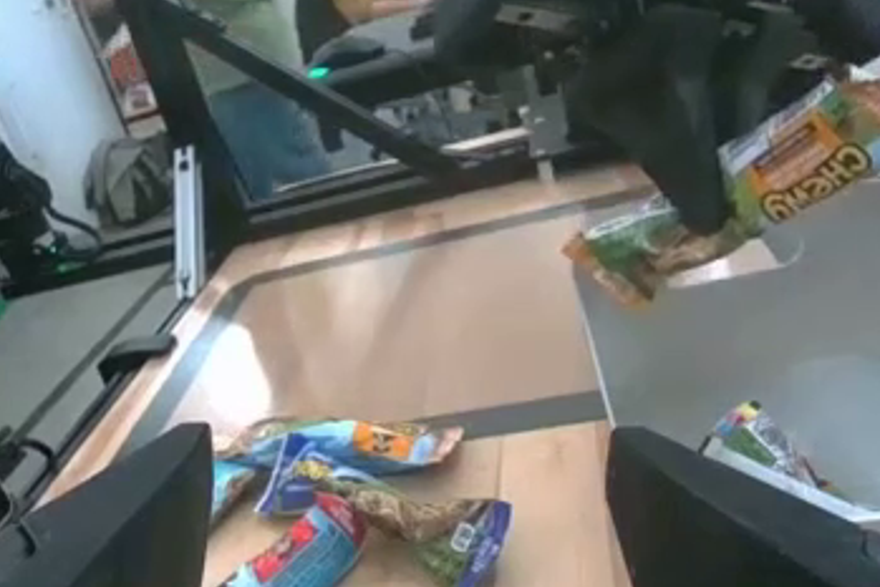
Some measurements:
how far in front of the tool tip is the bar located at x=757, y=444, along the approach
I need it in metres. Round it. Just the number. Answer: 0.17
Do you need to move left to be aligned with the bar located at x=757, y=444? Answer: No.
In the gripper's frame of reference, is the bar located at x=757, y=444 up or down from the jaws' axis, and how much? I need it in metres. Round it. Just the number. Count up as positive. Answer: -0.09
